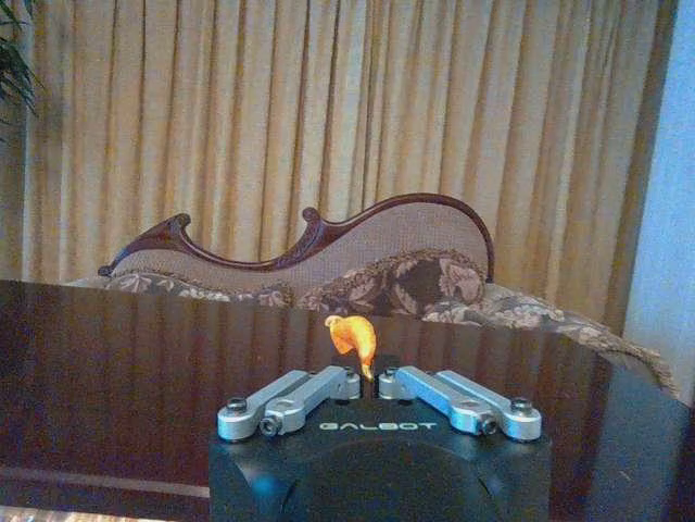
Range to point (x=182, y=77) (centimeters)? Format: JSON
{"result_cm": 230.4}
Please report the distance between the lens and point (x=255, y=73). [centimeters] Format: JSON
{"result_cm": 228.5}
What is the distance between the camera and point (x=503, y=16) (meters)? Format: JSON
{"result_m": 2.281}
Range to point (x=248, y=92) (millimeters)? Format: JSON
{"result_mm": 2298}
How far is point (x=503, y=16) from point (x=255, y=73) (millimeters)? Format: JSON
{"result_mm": 1372}
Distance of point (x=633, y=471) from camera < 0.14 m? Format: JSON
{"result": false}
